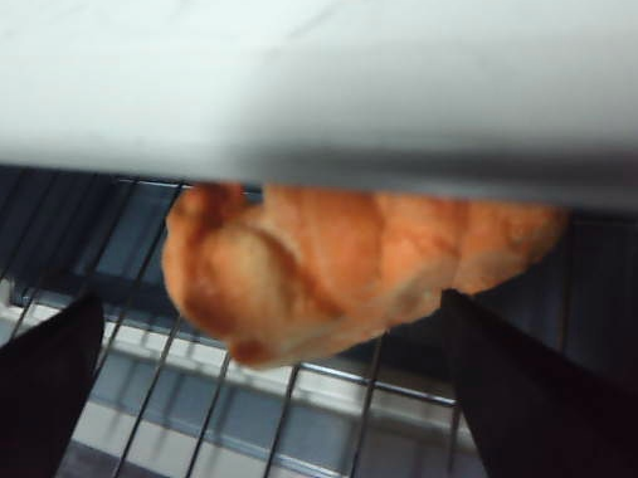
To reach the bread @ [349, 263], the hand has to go right.
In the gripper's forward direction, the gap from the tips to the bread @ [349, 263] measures 0.015 m.
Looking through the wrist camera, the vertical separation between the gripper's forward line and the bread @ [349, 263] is 0.003 m up.
